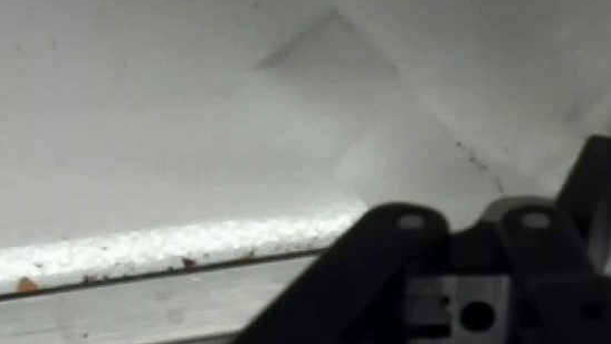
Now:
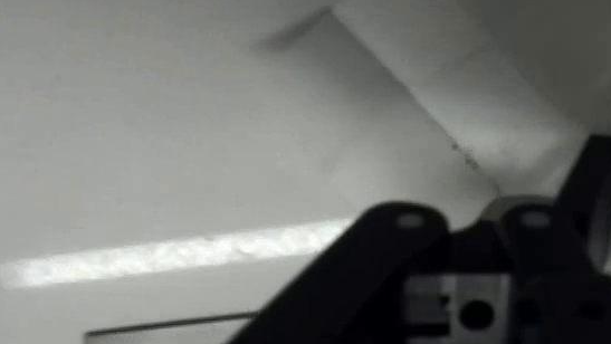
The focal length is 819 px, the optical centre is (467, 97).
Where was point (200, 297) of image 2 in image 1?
out of view
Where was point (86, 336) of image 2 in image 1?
out of view
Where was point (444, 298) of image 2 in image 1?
moved
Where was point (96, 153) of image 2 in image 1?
out of view
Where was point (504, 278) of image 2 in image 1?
on the gripper
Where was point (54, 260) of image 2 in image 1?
out of view
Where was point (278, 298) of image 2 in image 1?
on the gripper
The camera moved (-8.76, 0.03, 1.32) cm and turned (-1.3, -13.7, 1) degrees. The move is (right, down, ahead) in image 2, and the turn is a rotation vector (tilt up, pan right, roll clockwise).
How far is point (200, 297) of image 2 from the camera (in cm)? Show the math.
Same point in image 1: out of view, so can't triangulate
Depth ~ 19.3 cm
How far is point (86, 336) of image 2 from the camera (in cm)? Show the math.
Same point in image 1: out of view, so can't triangulate
Depth ~ 19.8 cm
